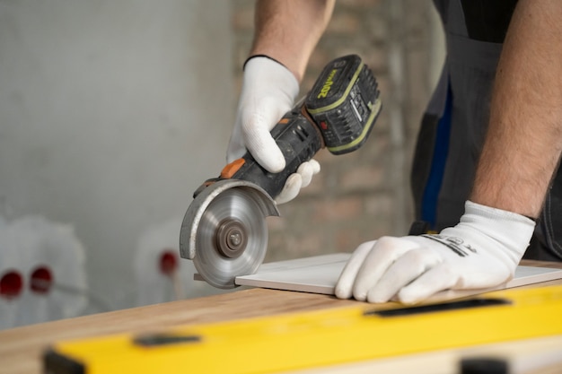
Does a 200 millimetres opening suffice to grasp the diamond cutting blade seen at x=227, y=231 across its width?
yes
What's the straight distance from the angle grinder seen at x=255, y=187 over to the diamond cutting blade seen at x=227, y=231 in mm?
49 millimetres
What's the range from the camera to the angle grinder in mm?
1060 millimetres
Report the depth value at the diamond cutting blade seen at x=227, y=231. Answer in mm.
1053 millimetres
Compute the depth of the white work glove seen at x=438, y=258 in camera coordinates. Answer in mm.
948 millimetres
